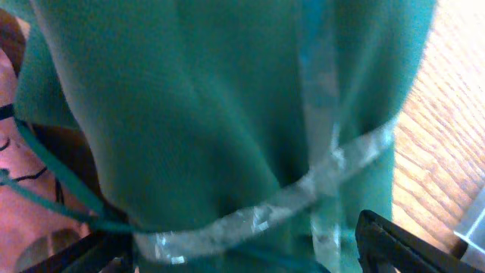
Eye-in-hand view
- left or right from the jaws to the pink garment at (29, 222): left
